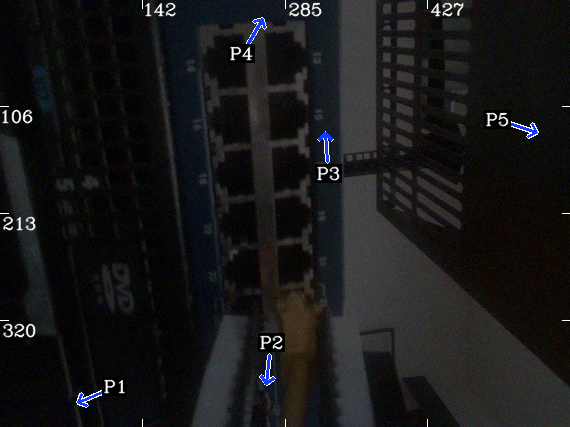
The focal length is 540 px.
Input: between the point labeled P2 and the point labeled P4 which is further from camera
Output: The point labeled P2.
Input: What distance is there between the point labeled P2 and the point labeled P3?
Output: 7.8 cm.
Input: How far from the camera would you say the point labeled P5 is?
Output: 31.6 cm.
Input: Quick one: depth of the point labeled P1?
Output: 14.3 cm.
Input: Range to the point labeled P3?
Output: 14.4 cm.
